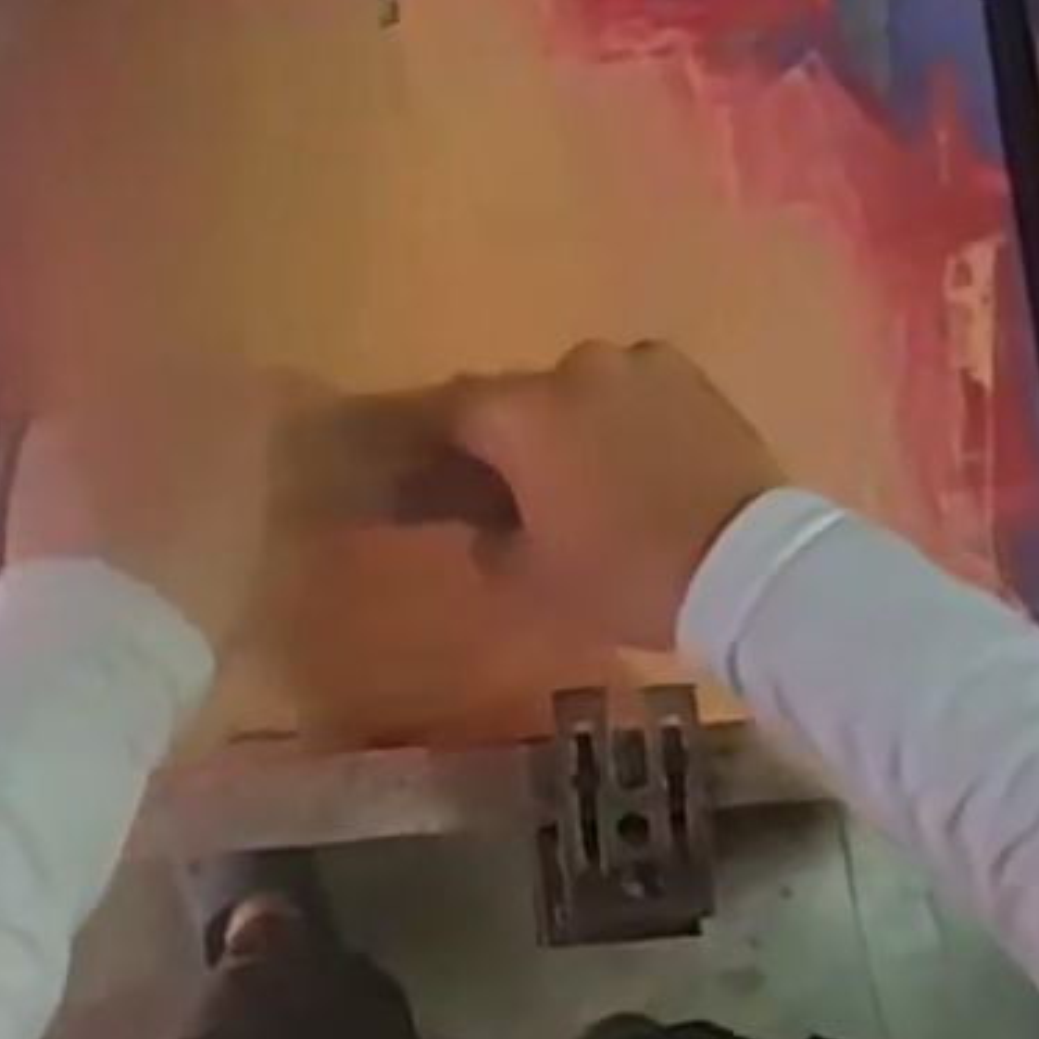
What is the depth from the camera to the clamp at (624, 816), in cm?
56.3
